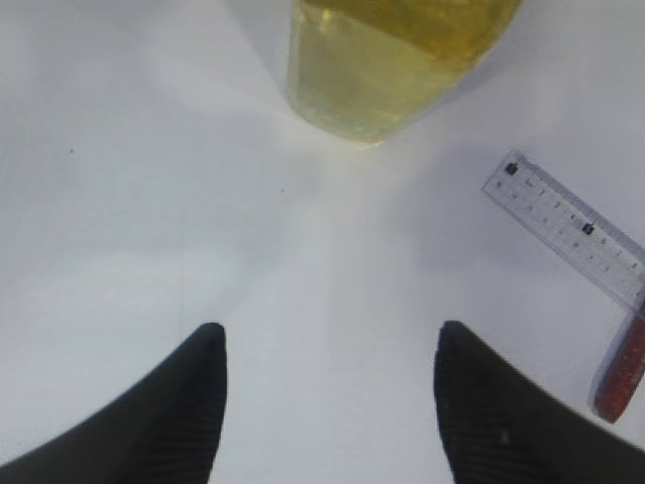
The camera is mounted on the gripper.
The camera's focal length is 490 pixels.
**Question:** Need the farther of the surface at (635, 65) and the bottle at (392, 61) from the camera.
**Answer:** the surface at (635, 65)

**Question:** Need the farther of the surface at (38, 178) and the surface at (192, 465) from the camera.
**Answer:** the surface at (38, 178)

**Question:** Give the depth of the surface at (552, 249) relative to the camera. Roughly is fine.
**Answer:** 10 inches

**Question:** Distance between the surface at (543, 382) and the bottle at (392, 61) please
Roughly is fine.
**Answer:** 8 inches

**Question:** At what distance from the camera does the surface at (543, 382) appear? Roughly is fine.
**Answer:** 10 inches

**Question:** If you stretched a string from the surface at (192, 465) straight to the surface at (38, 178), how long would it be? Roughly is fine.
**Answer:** 8 inches

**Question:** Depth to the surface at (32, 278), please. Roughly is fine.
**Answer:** 10 inches

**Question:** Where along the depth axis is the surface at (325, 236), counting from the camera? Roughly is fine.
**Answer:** 10 inches

